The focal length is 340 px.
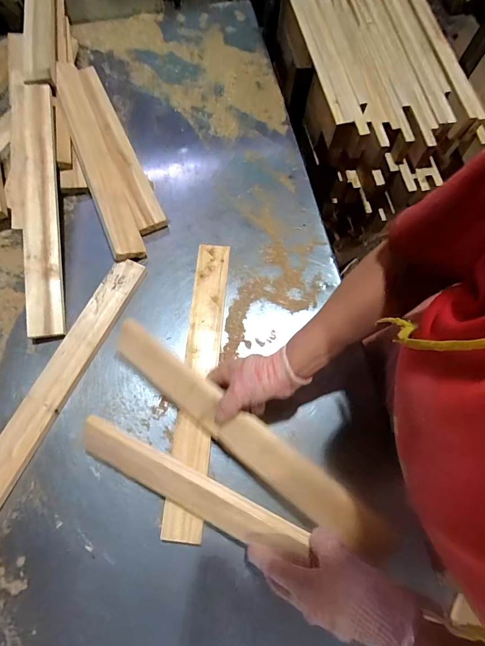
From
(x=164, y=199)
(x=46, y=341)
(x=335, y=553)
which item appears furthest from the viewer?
(x=164, y=199)

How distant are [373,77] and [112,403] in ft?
2.878

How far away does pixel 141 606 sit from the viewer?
19.12 inches

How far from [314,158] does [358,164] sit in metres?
0.103

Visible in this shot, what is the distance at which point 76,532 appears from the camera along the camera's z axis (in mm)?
504

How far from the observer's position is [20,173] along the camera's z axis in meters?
0.643

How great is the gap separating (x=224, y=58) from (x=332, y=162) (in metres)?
0.429

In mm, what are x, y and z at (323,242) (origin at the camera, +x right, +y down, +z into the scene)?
(158, -162, 704)

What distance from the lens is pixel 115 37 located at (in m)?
0.961

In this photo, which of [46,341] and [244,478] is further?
[46,341]

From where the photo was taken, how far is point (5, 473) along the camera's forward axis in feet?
1.648

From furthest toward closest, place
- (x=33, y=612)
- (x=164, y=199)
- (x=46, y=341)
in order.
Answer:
(x=164, y=199)
(x=46, y=341)
(x=33, y=612)

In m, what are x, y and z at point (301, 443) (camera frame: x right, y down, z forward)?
(0.093, 0.194, 0.559)

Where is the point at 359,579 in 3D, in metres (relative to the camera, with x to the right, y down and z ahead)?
(0.122, 0.272, 0.371)

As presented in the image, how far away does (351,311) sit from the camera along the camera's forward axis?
439 mm

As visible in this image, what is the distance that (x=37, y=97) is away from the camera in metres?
0.672

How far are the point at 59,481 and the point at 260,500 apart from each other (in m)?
0.315

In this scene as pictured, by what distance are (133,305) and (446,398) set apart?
51.5cm

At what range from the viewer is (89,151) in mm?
711

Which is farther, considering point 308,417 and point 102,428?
point 308,417

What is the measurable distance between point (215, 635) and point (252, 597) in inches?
2.81

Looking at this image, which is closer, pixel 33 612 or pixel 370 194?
pixel 33 612

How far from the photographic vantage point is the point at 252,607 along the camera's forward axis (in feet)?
1.595
